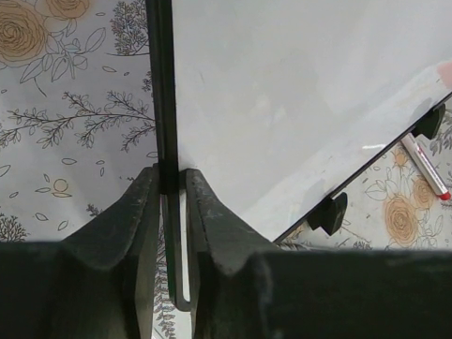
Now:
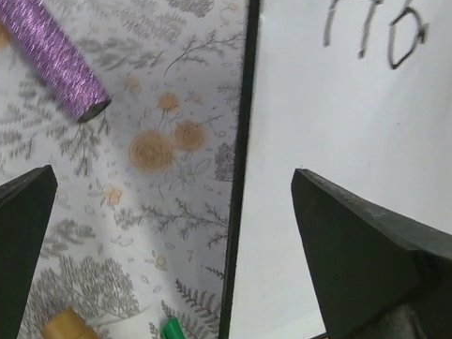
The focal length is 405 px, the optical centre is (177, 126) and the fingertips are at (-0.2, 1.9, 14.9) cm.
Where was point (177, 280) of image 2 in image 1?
[90, 205]
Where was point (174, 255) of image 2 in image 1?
[79, 172]
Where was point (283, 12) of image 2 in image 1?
out of view
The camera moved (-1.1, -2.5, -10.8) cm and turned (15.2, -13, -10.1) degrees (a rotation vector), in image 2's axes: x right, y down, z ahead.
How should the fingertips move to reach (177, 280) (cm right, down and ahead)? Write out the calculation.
Same point in image 1: (90, 205)
Lens distortion: small
Corrected for the turn = (90, 205) rotated by (-15.2, 13, 10.1) degrees = (157, 311)
Parallax in y = 311 - 280 = 31 px
Pixels from centre = 311 - 126 = 185 px
Depth = (focal length * move down - pixels from centre * move ahead) / parallax = (405 * (-2.5) - 185 * (-10.8)) / 31 = (-1012.5 - (-1998)) / 31 = 985.5 / 31 = 31.8 cm
Right of the camera = (x - centre x) * depth / focal length = (177 - 177) * 31.8 / 405 = 0.0 cm
Down from the camera = (y - centre y) * depth / focal length = (280 - 126) * 31.8 / 405 = 12.1 cm
From the fingertips = (right, down, depth) - fingertips = (0.0, 12.1, 31.8) - (-0.2, 1.9, 14.9) = (0.2, 10.2, 16.9) cm
If I closed now, would that point be between the fingertips? no
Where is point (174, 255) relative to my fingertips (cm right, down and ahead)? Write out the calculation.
Same point in image 1: (79, 172)
Lens distortion: small
Corrected for the turn = (79, 172) rotated by (-15.2, 13, 10.1) degrees = (153, 273)
Parallax in x = 153 - 174 = -21 px
Pixels from centre = 153 - 177 = -24 px
Depth = (focal length * move right - pixels from centre * move ahead) / parallax = (405 * (-1.1) - (-24) * (-10.8)) / (-21) = (-445.5 - 259.2) / (-21) = -704.7 / (-21) = 33.6 cm
Right of the camera = (x - centre x) * depth / focal length = (174 - 177) * 33.6 / 405 = -0.2 cm
Down from the camera = (y - centre y) * depth / focal length = (255 - 126) * 33.6 / 405 = 10.7 cm
From the fingertips = (right, down, depth) - fingertips = (-0.2, 10.7, 33.6) - (-0.2, 1.9, 14.9) = (0.0, 8.8, 18.7) cm
If I closed now, would that point be between the fingertips? no
